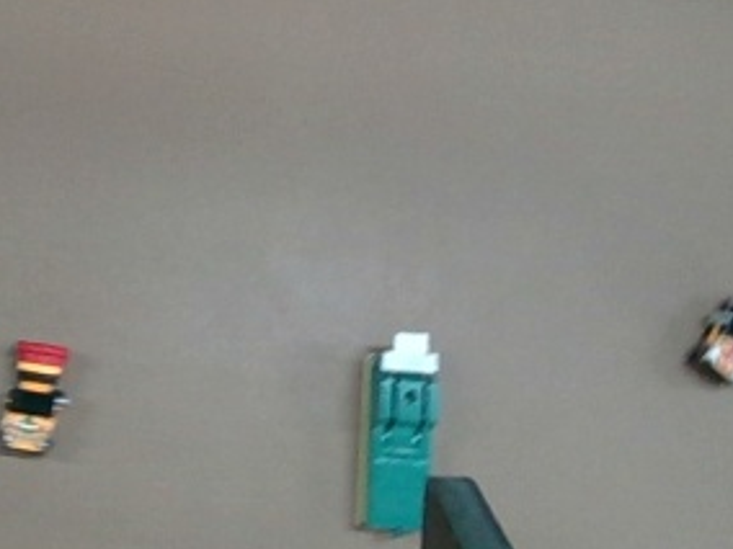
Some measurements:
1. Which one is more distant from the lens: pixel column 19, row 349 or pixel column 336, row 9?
Pixel column 336, row 9
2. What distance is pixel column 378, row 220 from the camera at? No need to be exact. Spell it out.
Seven hundred eighty-six millimetres
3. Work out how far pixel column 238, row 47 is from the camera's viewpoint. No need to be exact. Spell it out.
Seven hundred seventy-nine millimetres
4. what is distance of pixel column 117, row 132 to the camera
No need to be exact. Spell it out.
Seven hundred forty-five millimetres
